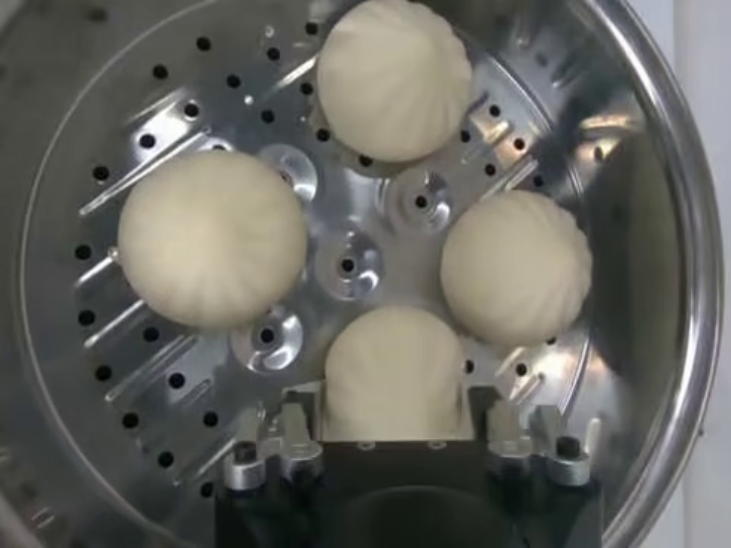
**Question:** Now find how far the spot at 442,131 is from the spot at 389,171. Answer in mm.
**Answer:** 37 mm.

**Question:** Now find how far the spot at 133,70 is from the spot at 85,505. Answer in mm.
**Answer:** 190 mm.

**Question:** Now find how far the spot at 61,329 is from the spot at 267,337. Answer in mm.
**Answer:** 88 mm.

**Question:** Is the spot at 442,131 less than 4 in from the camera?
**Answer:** No.

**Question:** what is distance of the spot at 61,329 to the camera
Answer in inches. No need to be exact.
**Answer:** 8 in.

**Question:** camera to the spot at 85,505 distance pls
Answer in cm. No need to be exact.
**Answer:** 19 cm.

